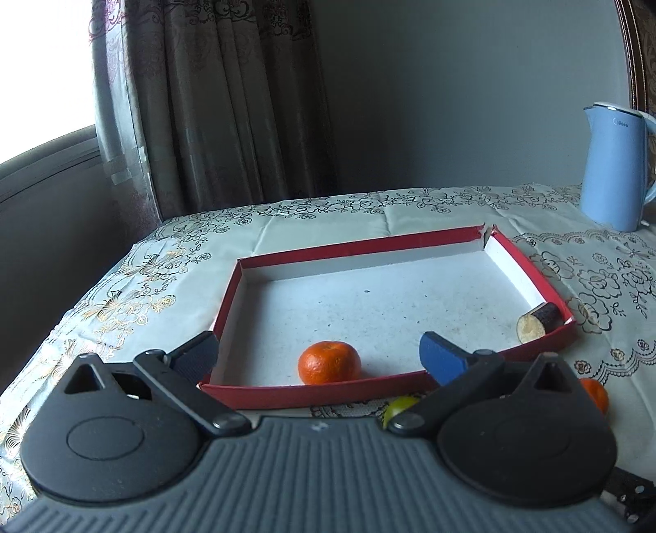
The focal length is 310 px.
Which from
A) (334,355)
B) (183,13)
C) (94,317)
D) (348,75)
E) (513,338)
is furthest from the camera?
(348,75)

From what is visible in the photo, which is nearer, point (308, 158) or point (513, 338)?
point (513, 338)

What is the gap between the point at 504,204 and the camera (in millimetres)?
488

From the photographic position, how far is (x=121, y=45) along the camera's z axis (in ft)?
1.531

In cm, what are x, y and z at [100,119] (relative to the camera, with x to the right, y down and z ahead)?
(-55.4, -35.2, 56.4)

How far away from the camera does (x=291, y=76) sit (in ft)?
3.289

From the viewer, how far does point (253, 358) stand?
25.7 centimetres

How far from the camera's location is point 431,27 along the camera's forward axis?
829mm

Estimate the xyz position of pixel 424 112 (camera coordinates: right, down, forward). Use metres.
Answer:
(0.397, -0.556, 1.016)

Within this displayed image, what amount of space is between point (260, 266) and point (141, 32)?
2.161 ft

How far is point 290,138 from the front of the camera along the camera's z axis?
1.118 meters

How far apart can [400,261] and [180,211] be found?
57.5 cm

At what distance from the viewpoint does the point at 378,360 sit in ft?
0.788

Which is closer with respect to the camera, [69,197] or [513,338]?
[513,338]

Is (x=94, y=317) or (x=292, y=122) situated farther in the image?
(x=292, y=122)

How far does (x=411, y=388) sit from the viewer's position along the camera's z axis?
19.7cm

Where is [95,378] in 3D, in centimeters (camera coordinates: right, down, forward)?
(-7.2, 3.8, 7.3)

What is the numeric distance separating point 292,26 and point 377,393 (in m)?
1.299

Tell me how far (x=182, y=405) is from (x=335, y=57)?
132.9cm

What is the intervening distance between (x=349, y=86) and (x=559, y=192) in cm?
90.9

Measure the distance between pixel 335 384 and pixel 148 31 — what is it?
2.633 ft

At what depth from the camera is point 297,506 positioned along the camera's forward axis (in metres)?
0.038

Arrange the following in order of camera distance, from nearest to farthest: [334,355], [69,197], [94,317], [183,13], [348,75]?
[334,355] < [94,317] < [183,13] < [69,197] < [348,75]
